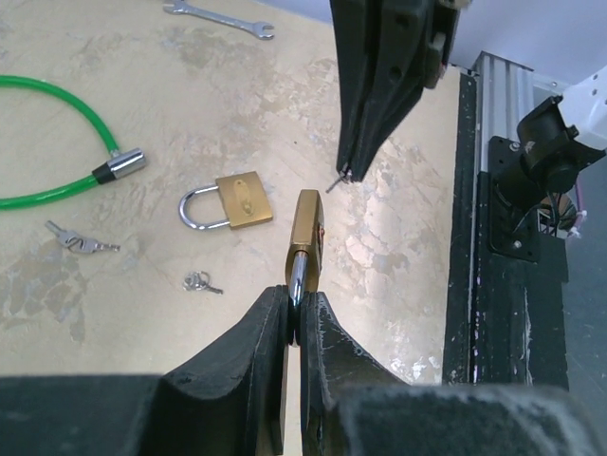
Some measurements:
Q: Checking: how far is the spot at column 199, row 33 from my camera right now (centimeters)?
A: 61.9
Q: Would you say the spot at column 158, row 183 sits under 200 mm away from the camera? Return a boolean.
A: false
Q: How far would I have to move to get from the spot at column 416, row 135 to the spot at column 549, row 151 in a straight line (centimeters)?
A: 19.3
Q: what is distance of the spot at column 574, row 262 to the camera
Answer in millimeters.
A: 530
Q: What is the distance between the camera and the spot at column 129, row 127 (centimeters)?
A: 51.8
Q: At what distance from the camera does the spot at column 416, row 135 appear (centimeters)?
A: 59.8
